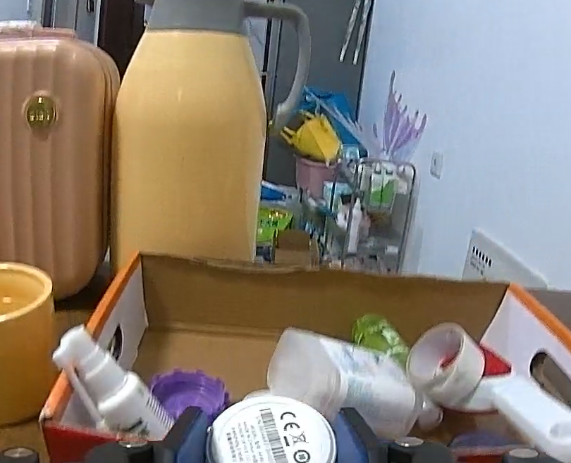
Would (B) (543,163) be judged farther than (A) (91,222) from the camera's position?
Yes

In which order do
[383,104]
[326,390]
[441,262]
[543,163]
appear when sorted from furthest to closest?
[383,104] > [441,262] > [543,163] > [326,390]

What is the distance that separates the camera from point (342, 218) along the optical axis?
7.183 feet

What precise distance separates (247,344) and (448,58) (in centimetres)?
168.7

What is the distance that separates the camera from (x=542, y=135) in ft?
4.01

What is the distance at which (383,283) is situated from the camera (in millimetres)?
428

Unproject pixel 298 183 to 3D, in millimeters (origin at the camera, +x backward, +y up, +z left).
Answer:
(-2900, 267, -72)

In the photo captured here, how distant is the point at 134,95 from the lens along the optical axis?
41.3cm

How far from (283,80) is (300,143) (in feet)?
1.47

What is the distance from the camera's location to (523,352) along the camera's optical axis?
38.7 centimetres

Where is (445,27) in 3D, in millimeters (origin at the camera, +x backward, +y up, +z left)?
(-1819, 781, -599)

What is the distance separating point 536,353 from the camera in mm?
369

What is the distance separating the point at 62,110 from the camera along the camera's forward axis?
386 mm

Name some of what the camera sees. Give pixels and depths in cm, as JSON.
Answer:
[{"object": "cardboard box", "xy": [325, 287], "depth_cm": 42.6}, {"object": "round white disc", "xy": [272, 449], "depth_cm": 13.4}, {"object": "spray bottle", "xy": [117, 385], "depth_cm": 23.9}]

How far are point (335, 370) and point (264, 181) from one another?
2.83 meters

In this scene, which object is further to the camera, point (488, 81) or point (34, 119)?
point (488, 81)

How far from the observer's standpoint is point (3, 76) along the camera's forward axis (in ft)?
1.21

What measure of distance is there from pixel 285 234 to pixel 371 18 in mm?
1383
